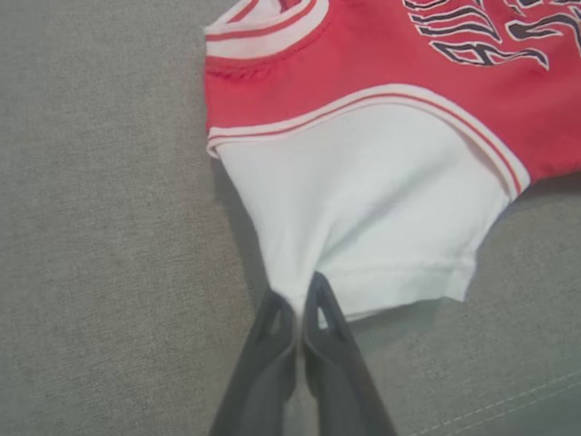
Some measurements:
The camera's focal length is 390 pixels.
distance from camera to the surface at (96, 33) (mm)	250
camera-to-surface at (389, 17) distance (mm)	264
distance from camera to the surface at (339, 78) (mm)	231
far object the surface at (503, 301) vs the surface at (239, 77)	surface at (239, 77)
the surface at (60, 29) camera depth (mm)	251
the surface at (545, 40) camera distance (mm)	261
distance the surface at (503, 301) to the surface at (239, 77) (mm)	190
